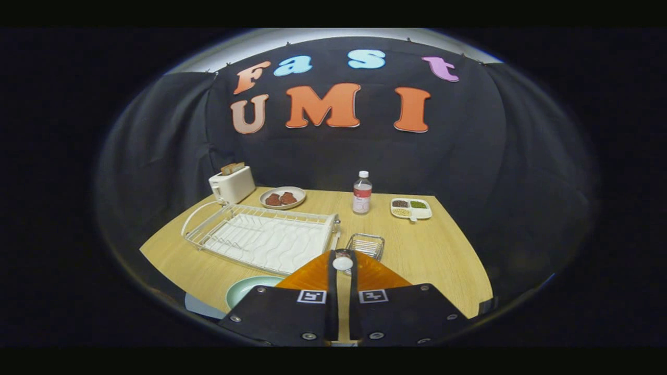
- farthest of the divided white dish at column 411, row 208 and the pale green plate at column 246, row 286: divided white dish
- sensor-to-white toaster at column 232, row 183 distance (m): 0.611
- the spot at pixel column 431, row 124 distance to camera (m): 0.636
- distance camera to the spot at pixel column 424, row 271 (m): 0.340
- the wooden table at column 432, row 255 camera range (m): 0.389
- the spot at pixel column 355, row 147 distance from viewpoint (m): 0.741
